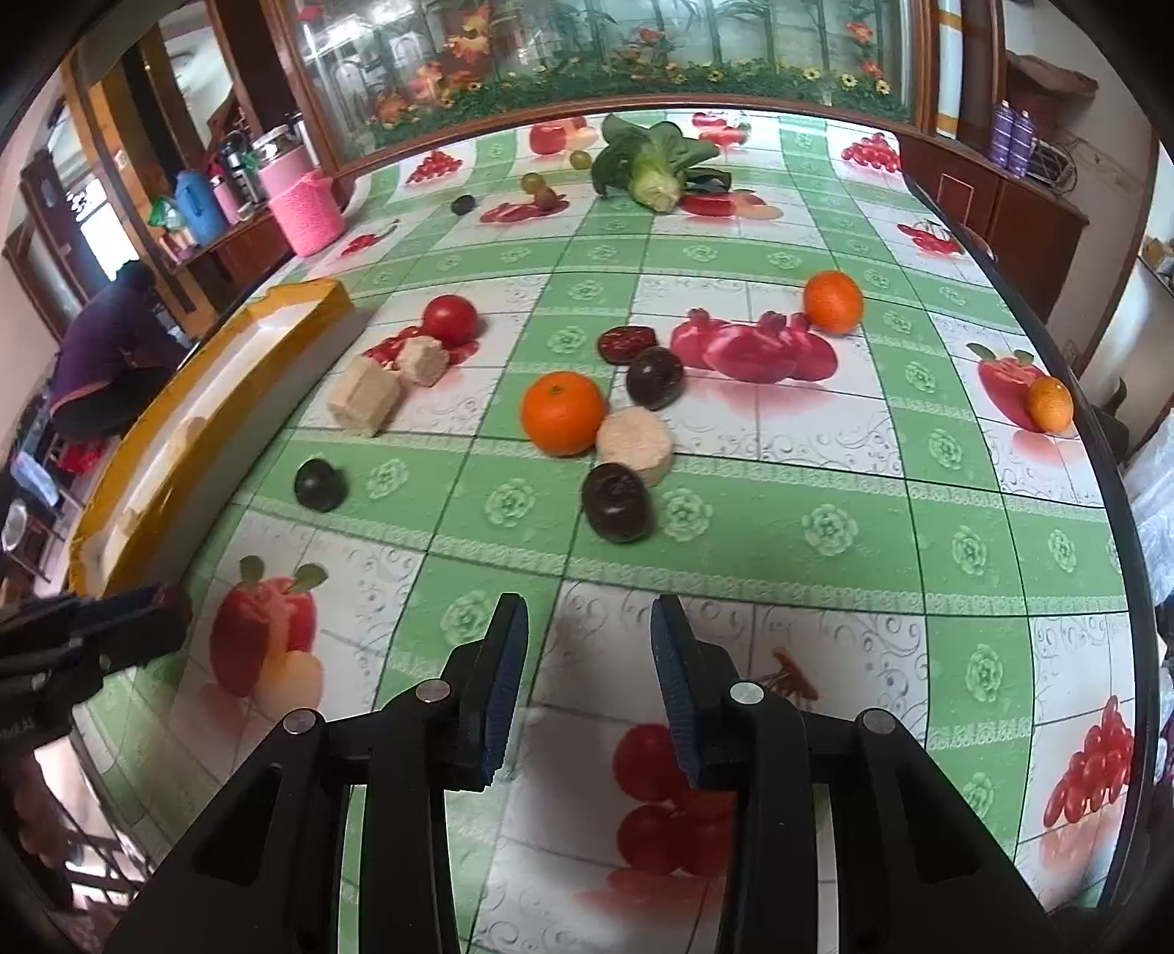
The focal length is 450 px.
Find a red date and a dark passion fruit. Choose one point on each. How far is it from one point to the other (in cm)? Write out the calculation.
Red date: at (624, 343), depth ~ 20.5 cm
Dark passion fruit: at (618, 501), depth ~ 14.9 cm
Difference across the image ~ 7.4 cm
Depth difference = 20.5 - 14.9 = 5.6 cm
Straight-line distance = sqrt(difference across the image**2 + depth difference**2) = sqrt(7.4**2 + 5.6**2) = 9.3 cm
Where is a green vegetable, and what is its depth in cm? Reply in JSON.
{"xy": [652, 169], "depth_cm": 29.5}
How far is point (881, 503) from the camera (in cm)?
15.1
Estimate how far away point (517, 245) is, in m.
0.312
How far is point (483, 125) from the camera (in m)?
0.900
